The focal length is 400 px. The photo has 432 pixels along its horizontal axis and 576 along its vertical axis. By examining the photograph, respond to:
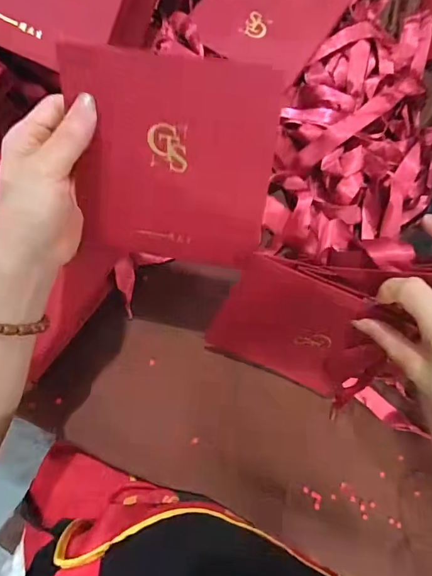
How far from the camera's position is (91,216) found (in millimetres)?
303

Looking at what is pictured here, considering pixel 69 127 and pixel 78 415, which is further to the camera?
pixel 78 415

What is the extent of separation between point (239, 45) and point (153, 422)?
0.431 m

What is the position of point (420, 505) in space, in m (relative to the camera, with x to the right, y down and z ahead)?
(0.205, 0.219, 0.389)

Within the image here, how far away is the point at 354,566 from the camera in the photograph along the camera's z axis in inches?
14.96

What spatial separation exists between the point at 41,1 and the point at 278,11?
249 millimetres

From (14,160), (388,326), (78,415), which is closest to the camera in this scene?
(14,160)

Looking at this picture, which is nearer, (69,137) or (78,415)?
(69,137)

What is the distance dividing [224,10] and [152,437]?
48.1cm

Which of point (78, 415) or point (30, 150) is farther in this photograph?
point (78, 415)

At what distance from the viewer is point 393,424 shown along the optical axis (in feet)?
1.343

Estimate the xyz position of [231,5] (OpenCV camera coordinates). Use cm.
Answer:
(1.6, -30.4, 44.2)

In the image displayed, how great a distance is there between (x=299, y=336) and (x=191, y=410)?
0.192 meters

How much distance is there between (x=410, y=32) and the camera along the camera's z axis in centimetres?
47.1

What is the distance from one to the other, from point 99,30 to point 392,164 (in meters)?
0.301

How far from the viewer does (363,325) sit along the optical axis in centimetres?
30.7

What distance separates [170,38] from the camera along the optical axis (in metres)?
0.405

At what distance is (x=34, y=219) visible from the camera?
252 mm

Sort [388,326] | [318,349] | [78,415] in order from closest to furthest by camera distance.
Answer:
[388,326] < [318,349] < [78,415]

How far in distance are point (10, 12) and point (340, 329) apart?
1.237 ft

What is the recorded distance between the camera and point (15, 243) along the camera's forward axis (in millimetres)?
254

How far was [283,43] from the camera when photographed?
0.443 m

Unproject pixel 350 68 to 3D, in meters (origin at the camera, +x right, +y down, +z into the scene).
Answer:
(0.147, -0.239, 0.444)
